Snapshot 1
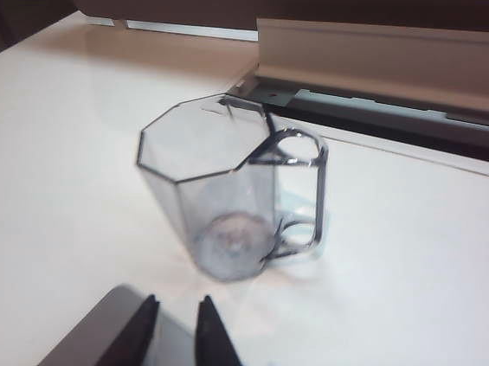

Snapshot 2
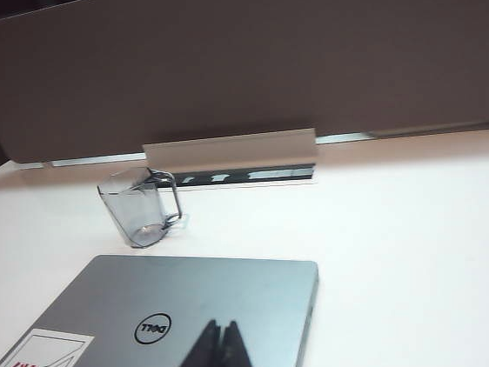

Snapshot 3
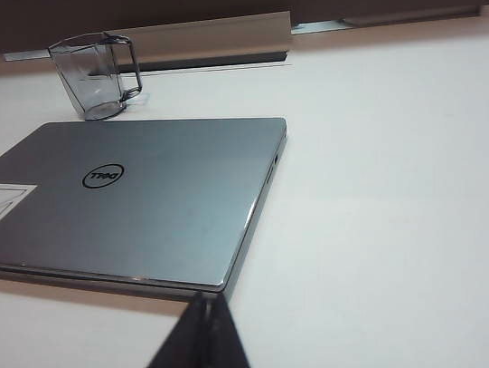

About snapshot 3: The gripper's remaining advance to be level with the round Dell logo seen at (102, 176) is 10 in.
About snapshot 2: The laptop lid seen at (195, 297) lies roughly 15 in from the fingertips.
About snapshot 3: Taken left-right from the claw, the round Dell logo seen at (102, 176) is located 6 in left.
